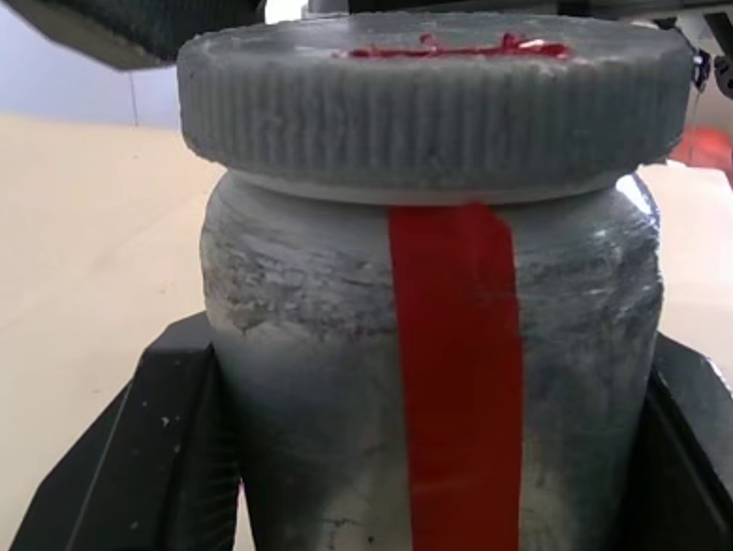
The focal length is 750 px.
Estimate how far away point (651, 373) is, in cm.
7.5
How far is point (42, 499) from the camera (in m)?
0.065
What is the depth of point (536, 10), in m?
0.122
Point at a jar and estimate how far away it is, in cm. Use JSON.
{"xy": [440, 488], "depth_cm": 6.6}
